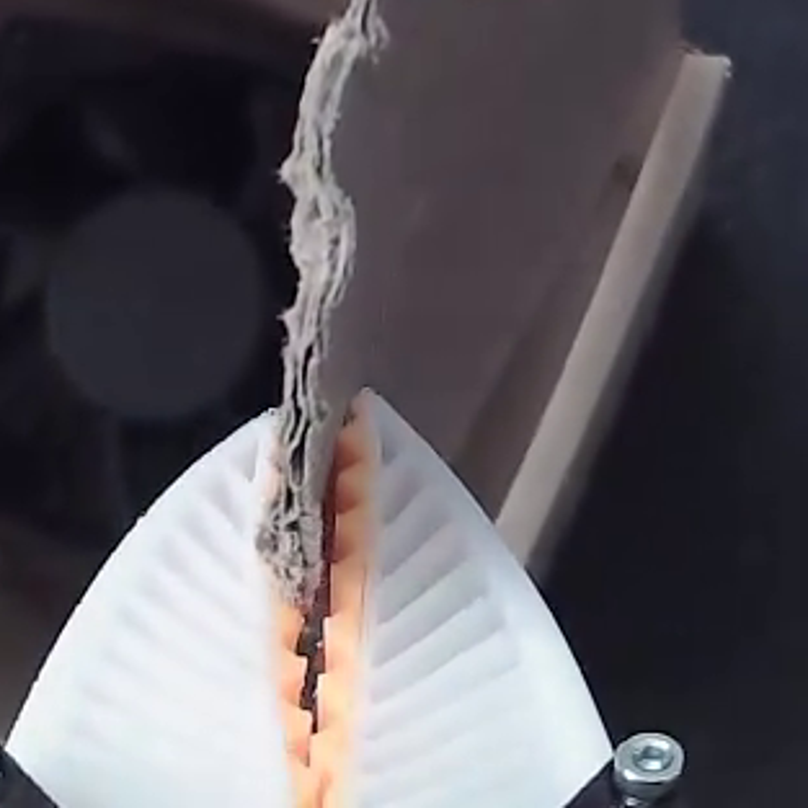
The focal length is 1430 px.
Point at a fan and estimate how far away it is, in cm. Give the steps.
Pixel: (127, 300)
Edges: (50, 533), (171, 50)
Span in pixels = √((171 − 50)² + (533 − 50)²) = 498 px
True span ≈ 10.0 cm
Distance = focal length × true span / span in pixels = 1430 × 10.0 / 498 = 28.7 cm
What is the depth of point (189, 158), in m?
0.280
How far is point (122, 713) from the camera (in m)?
0.107
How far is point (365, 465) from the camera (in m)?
0.129
